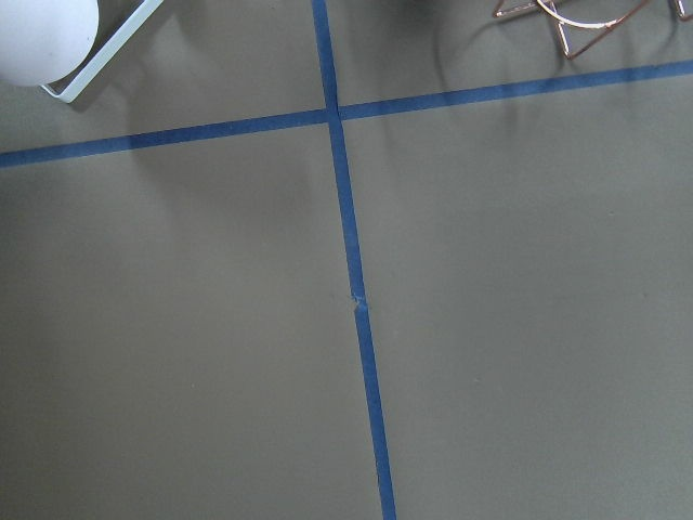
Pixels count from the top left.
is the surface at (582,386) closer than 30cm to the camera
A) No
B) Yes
A)

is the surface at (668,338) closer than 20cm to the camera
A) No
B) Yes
A)

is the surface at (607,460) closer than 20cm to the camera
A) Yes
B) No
B)

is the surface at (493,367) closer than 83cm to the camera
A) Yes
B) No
A)

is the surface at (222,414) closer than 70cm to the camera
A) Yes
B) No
A)

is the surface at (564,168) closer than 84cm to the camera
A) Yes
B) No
A)

